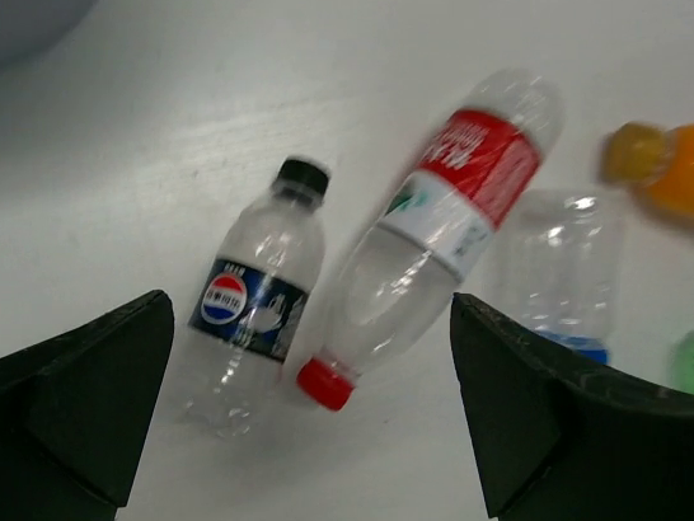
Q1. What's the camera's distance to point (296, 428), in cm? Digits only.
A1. 31.7

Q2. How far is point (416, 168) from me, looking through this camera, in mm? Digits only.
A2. 297

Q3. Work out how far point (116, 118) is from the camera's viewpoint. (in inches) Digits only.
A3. 11.1

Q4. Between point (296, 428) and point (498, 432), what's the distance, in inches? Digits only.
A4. 9.0

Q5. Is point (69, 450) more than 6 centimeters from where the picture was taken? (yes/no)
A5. yes

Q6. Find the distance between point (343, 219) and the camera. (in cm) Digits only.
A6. 32.1

